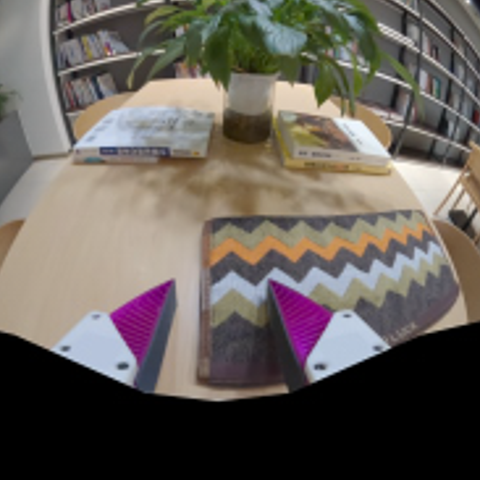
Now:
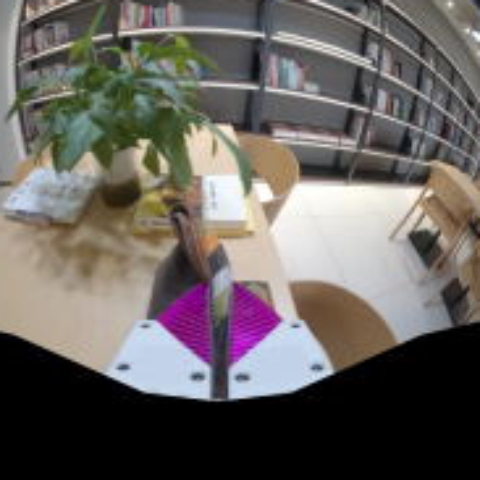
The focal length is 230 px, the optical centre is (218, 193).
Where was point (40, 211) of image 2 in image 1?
[146, 144]
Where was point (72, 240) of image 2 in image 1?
[204, 176]
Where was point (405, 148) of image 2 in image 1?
[442, 129]
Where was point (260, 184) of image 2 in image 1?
hidden
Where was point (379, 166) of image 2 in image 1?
[420, 145]
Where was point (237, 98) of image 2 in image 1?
hidden
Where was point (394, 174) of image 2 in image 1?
[433, 154]
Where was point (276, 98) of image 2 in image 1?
hidden
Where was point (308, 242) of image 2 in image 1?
hidden
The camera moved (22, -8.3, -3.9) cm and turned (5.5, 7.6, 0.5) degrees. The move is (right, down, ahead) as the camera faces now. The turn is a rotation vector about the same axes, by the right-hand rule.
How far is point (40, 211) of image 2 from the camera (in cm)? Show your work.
Same point in image 1: (146, 144)
Lens distortion: too large to triangulate
Depth ≈ 38.1 cm
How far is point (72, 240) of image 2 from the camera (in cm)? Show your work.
Same point in image 1: (204, 176)
Lens distortion: too large to triangulate
Depth ≈ 37.5 cm
